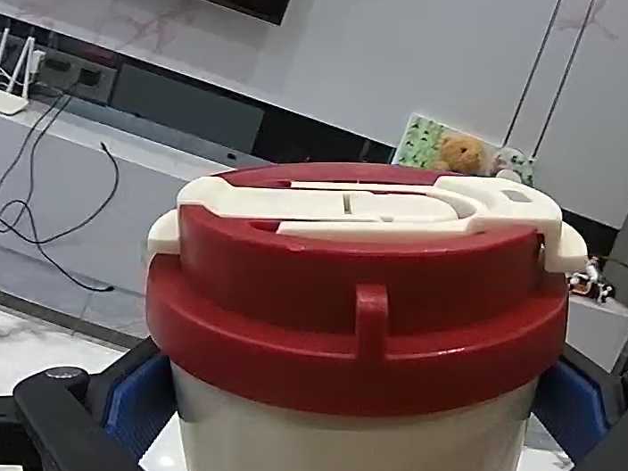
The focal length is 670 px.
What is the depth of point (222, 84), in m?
1.598
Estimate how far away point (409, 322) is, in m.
0.097
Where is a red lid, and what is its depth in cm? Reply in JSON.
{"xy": [323, 326], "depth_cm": 9.6}
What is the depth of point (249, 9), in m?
1.486
